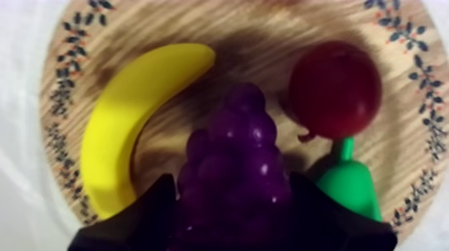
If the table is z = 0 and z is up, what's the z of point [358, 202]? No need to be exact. It's 5 centimetres up.
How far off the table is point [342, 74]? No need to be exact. Its height is 5 centimetres.
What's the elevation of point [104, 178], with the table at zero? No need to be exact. Its height is 3 centimetres.
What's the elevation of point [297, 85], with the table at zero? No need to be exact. Its height is 3 centimetres.
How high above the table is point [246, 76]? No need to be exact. Its height is 0 centimetres.
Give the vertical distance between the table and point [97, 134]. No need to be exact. Its height is 4 centimetres.
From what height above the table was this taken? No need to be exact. It's 16 centimetres up.
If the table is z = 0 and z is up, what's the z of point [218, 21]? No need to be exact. It's 0 centimetres up.
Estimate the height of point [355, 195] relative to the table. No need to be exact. It's 5 centimetres up.
